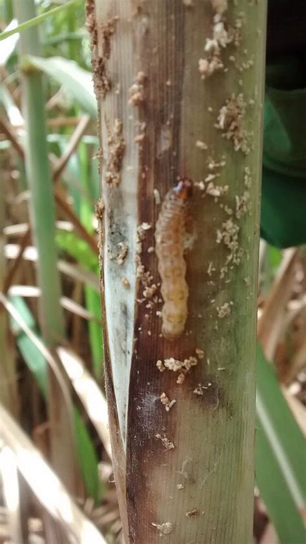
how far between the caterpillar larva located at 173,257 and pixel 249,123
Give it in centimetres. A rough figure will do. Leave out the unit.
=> 2
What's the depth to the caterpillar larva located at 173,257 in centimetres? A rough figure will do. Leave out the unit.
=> 11
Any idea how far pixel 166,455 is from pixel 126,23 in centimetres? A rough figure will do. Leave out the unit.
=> 7
